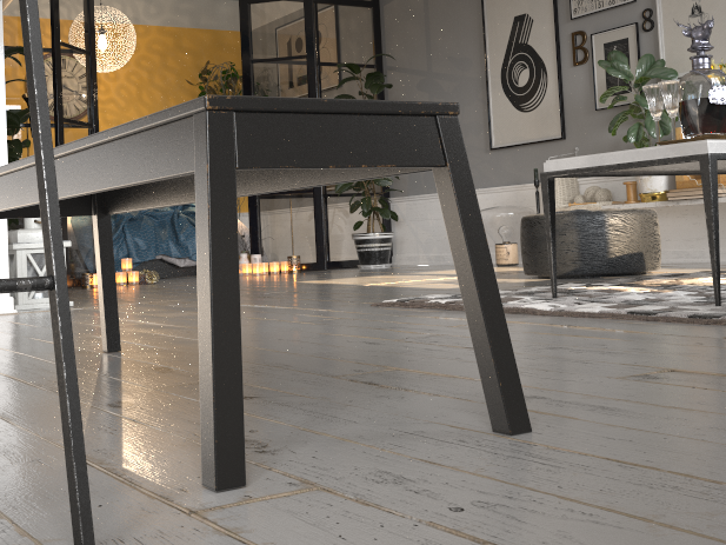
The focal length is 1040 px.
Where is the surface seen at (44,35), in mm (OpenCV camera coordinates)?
(-2393, -1770, 7652)

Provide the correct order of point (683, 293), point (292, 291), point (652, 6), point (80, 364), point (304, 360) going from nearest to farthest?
point (304, 360) < point (80, 364) < point (683, 293) < point (292, 291) < point (652, 6)

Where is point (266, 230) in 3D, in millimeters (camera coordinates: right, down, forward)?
(-796, -351, 8573)

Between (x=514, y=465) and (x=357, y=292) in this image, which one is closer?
(x=514, y=465)

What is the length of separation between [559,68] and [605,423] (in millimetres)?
6210

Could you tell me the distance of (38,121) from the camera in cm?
100

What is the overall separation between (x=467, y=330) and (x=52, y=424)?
4.79ft

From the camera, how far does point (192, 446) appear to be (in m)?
1.45

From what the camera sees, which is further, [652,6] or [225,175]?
[652,6]

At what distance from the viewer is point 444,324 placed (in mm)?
3143

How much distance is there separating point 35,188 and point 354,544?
3.84 feet

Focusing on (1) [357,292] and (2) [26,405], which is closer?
(2) [26,405]

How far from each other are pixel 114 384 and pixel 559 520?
1.34 metres

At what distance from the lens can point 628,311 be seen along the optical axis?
3.02 metres

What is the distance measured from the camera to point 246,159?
1.27 metres

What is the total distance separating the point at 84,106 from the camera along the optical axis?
7665mm

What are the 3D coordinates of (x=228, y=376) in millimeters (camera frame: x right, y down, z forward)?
(-154, 118, 1208)

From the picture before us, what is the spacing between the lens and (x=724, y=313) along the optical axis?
9.29ft

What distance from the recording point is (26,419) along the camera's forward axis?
1.76 meters

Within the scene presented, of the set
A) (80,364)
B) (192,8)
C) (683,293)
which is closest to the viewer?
(80,364)

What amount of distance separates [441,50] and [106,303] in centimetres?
624

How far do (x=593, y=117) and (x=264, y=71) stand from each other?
9.30 feet

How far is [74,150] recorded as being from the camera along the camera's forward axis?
1.68 meters
